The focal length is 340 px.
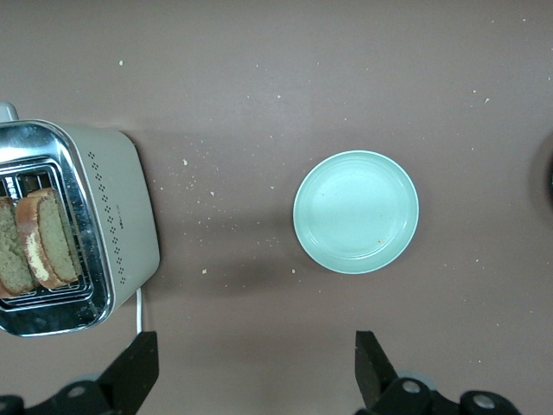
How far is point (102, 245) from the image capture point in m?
0.384

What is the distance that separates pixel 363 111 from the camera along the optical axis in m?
0.522

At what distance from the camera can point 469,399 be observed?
0.097 metres

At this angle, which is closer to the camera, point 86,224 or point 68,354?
point 86,224

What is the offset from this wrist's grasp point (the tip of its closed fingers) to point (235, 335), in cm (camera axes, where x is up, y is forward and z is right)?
(-15.7, 42.7, -6.8)

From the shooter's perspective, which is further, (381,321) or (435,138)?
(381,321)

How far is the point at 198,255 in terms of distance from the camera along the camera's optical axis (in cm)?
56.5

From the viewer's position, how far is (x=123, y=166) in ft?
1.524

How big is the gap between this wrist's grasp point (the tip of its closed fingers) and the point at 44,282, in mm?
286

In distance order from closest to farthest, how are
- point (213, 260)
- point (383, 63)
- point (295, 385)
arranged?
point (383, 63) < point (213, 260) < point (295, 385)

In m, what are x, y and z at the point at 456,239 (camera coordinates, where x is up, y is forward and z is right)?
(-0.048, 0.558, 0.297)

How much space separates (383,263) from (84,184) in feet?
1.449

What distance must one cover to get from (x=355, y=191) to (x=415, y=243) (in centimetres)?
13.8

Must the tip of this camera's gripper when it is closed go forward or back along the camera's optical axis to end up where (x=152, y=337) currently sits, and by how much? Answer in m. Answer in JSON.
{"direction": "back", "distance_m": 0.019}

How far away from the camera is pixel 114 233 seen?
40.8cm

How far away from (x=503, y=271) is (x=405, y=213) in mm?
207

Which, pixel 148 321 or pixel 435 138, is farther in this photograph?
pixel 148 321

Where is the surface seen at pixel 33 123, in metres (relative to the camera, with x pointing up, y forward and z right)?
(0.093, 0.350, -0.260)

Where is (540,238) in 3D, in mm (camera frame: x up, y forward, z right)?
(-45, 557, 439)

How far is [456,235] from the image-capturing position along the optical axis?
557 millimetres

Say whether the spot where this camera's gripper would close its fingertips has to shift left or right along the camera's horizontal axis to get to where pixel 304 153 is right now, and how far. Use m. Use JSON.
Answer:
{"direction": "right", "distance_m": 0.050}

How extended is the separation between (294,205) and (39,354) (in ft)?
1.749

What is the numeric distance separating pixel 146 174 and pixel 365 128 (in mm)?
357

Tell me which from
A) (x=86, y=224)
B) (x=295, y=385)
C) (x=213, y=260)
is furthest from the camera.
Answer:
(x=295, y=385)

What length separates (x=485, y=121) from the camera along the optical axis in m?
0.523

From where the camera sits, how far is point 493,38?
19.75 inches

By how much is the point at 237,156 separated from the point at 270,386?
1.371ft
